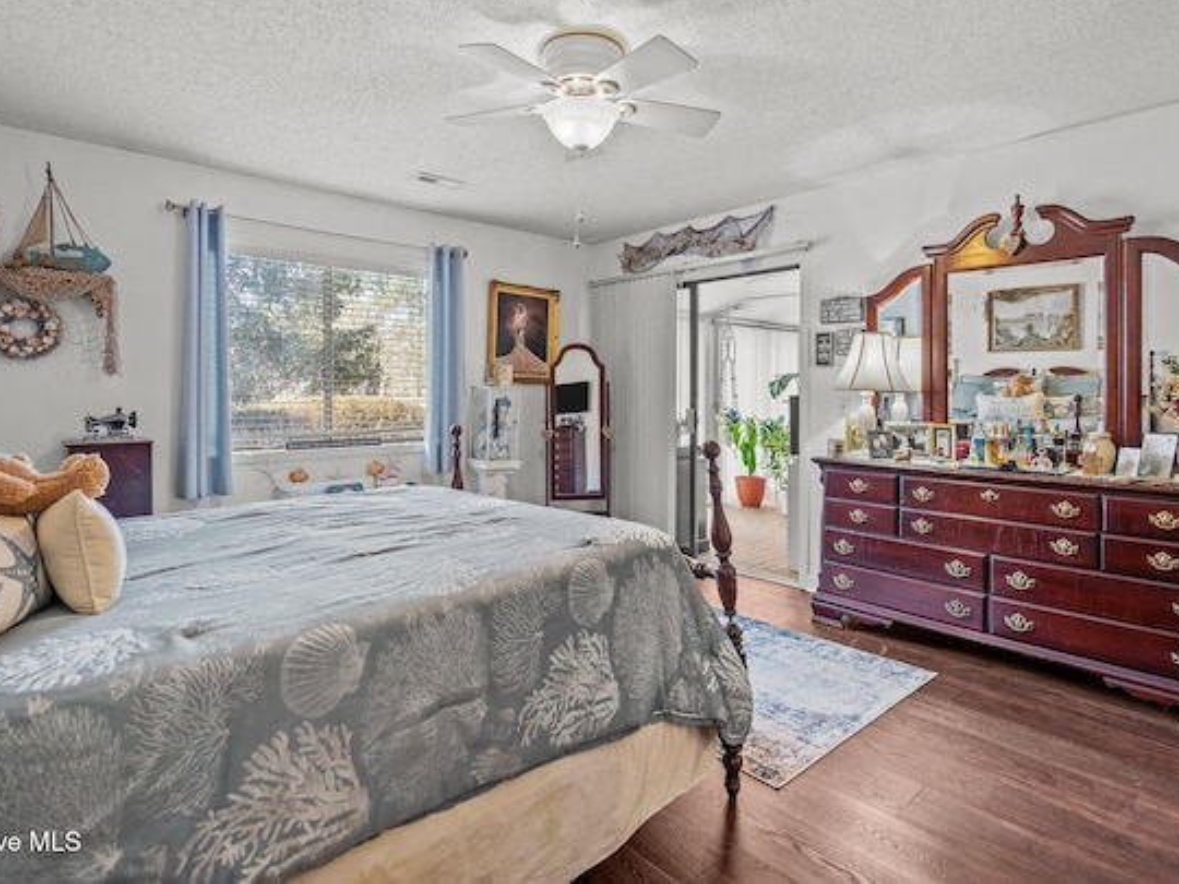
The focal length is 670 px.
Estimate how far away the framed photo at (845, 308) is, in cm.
413.7
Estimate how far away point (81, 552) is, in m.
1.41
